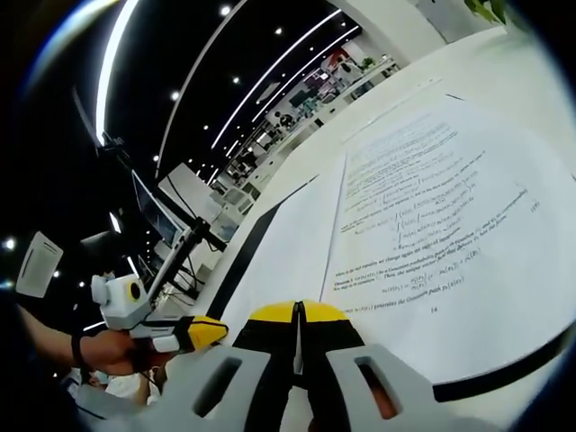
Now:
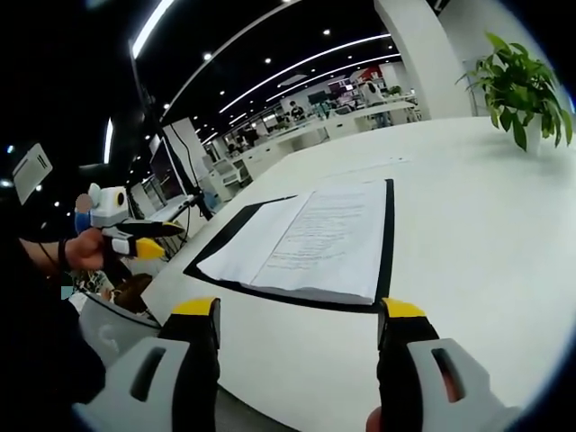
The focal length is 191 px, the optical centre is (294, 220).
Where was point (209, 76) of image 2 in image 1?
[185, 114]
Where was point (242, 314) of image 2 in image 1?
out of view
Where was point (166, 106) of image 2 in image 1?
[155, 158]
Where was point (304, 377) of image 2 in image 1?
out of view
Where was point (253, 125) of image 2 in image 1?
[249, 149]
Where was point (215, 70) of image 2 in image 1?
[189, 107]
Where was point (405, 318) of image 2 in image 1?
on the gripper
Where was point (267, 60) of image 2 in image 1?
[236, 80]
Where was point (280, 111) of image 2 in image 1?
[269, 126]
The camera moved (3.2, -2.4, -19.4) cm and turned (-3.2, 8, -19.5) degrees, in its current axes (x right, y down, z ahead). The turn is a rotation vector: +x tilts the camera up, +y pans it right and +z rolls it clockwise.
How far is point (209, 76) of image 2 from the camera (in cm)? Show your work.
Same point in image 1: (185, 114)
Lens distortion: too large to triangulate
Depth by eye: about 302.1 cm
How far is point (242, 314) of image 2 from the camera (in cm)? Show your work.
Same point in image 1: out of view, so can't triangulate
Depth by eye: about 24.9 cm
